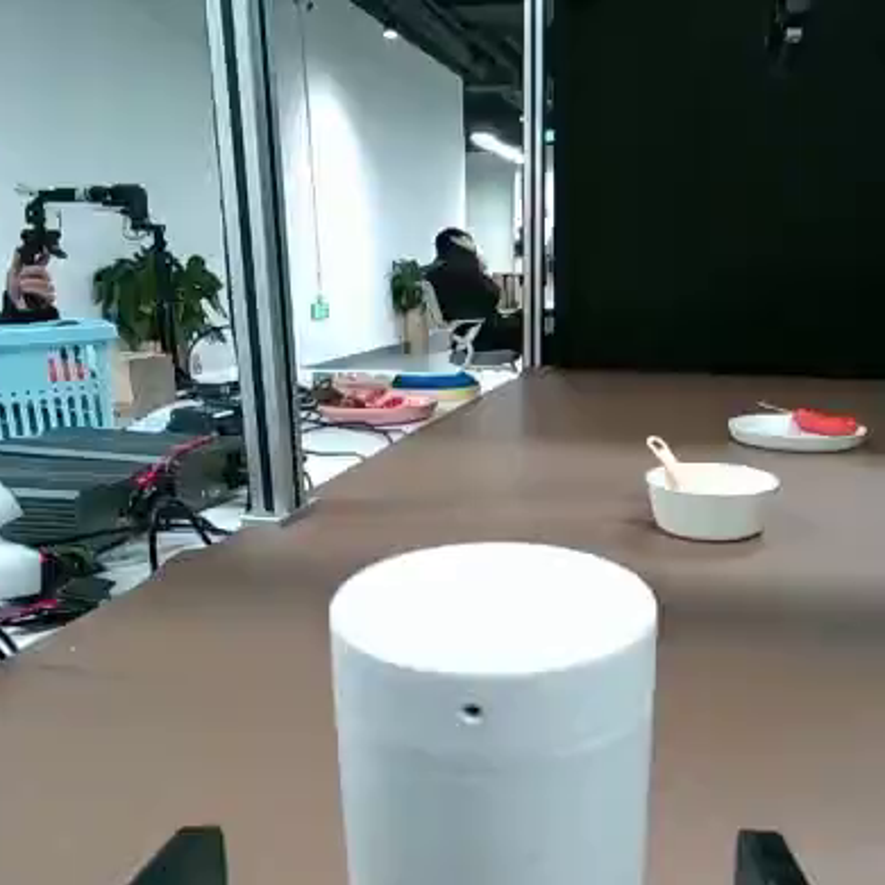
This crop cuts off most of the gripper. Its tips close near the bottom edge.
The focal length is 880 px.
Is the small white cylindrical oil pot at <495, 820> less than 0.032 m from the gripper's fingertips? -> yes
